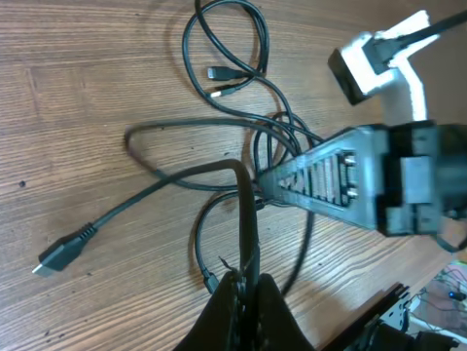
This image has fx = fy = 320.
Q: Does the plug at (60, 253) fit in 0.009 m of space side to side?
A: no
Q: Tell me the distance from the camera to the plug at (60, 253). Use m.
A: 0.268 m
